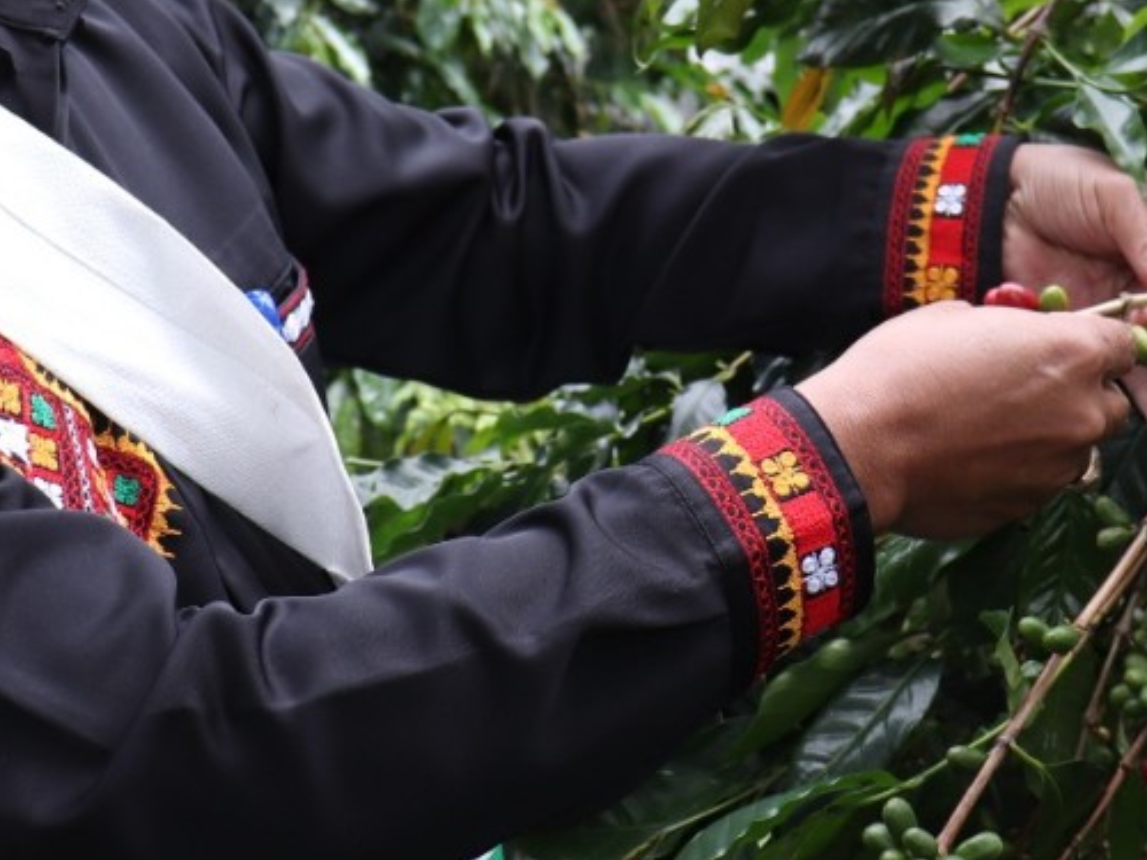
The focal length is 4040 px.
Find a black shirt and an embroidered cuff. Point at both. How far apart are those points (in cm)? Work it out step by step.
Black shirt: at (24, 647), depth ~ 119.9 cm
Embroidered cuff: at (785, 517), depth ~ 127.4 cm
Difference across the image ~ 22.9 cm
Depth difference = 127.4 - 119.9 = 7.5 cm
Total distance = sqrt(difference across the image**2 + depth difference**2) = sqrt(22.9**2 + 7.5**2) = 24.1 cm
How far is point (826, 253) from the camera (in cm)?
148.7
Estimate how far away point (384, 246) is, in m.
1.578
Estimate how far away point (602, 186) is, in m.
1.563
